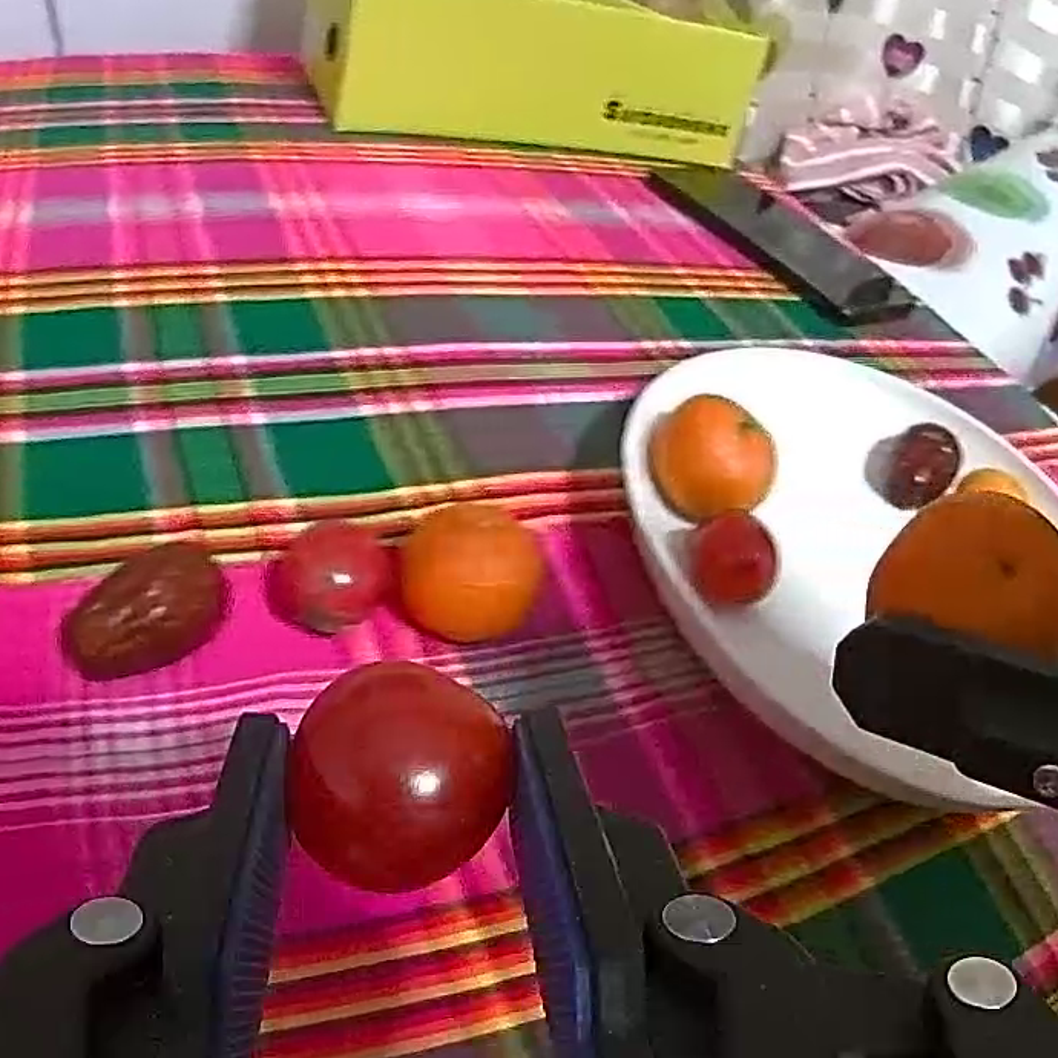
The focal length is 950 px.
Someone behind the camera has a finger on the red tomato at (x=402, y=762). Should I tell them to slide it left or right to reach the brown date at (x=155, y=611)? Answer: left
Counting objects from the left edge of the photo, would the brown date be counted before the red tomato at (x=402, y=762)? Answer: yes
